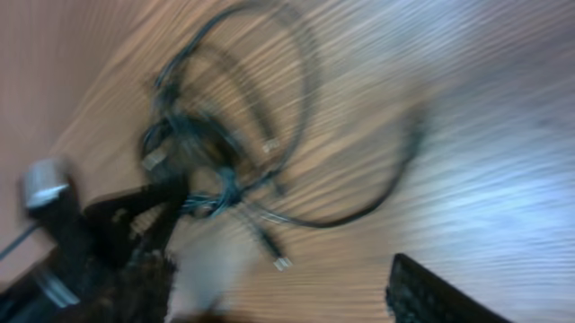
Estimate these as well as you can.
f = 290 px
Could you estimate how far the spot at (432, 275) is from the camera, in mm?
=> Its depth is about 75 millimeters.
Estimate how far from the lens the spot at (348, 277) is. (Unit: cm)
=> The spot at (348, 277) sits about 26.8 centimeters away.
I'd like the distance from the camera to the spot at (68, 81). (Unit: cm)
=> 36.5 centimeters from the camera.
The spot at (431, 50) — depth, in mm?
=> Depth: 158 millimeters.
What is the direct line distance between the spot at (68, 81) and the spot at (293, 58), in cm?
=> Approximately 32.6 centimeters.
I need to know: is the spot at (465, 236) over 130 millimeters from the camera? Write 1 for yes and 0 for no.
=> 1
